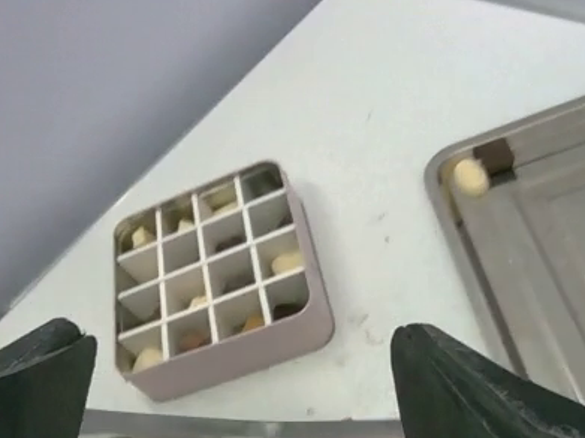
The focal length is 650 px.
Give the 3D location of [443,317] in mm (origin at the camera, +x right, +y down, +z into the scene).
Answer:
(120, 79, 524)

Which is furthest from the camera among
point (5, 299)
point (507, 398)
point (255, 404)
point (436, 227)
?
point (5, 299)

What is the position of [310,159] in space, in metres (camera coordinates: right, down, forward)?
(0.017, -0.061, 0.683)

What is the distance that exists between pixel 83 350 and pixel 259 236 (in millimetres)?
467

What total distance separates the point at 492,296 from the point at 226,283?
0.746ft

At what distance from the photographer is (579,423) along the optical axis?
0.281 ft

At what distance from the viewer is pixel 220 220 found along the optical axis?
59.8 centimetres

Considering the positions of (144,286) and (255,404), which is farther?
(144,286)

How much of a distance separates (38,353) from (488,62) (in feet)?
2.102

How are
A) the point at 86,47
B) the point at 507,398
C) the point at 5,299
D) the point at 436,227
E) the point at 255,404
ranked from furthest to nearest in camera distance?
the point at 5,299, the point at 86,47, the point at 436,227, the point at 255,404, the point at 507,398

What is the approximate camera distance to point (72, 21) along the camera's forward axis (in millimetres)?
684

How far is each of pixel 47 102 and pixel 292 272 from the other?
361 mm

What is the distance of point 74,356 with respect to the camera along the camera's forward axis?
13.3 centimetres

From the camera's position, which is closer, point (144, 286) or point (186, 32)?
point (144, 286)

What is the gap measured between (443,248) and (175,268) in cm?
24.8

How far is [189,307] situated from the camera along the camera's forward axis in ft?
1.919

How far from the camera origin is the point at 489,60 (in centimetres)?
67.7

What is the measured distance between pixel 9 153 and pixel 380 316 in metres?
0.438

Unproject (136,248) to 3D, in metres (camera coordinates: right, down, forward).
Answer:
(-0.148, 0.029, 0.609)

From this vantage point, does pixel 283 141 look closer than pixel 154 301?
No

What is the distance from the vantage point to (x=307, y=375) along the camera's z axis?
1.749 feet

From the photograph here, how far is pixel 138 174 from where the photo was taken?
0.827 metres

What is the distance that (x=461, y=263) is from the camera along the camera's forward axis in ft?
1.782
